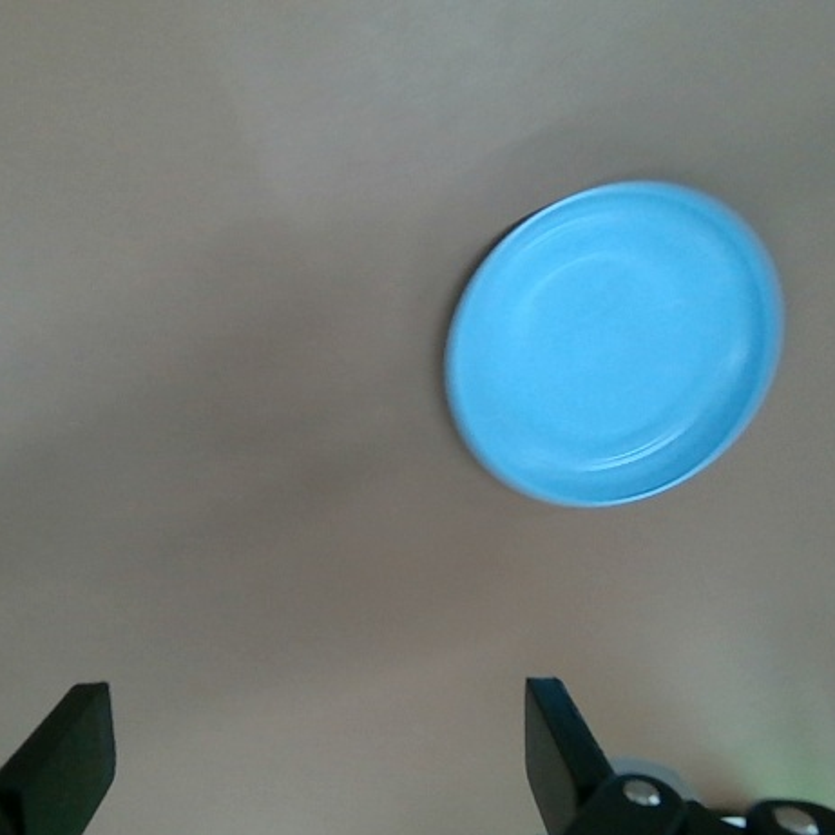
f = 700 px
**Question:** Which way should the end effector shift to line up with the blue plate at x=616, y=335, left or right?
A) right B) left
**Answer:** A

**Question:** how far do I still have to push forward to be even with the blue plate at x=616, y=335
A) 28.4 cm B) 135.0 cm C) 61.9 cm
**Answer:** A

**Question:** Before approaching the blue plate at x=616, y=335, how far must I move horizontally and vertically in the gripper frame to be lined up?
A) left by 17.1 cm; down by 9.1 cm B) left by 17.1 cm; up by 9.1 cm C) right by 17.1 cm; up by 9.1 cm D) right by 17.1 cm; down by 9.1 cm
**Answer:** C

